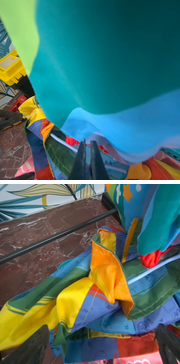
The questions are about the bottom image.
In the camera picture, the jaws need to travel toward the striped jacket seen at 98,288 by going up.
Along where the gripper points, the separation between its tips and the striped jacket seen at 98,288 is 1.1 in.
